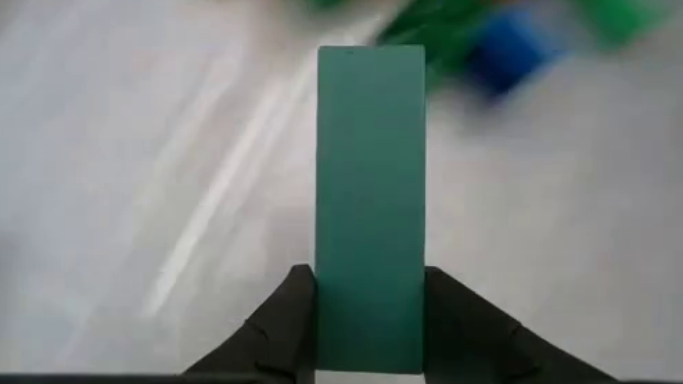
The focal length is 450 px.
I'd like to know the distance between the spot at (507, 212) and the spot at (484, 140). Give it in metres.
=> 0.035
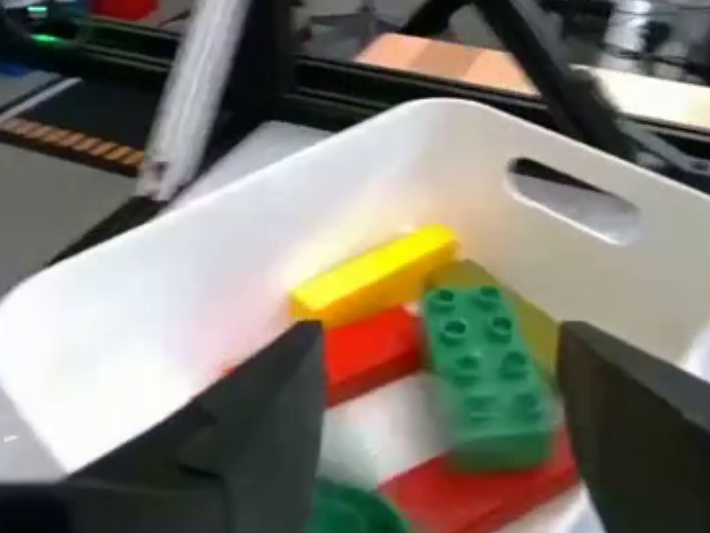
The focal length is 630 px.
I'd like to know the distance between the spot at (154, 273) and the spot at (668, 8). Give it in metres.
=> 2.917
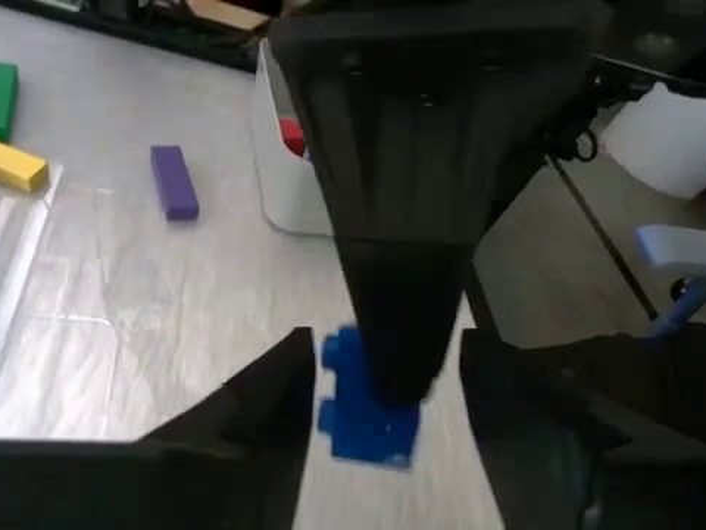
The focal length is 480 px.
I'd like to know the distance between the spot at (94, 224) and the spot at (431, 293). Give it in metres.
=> 0.324
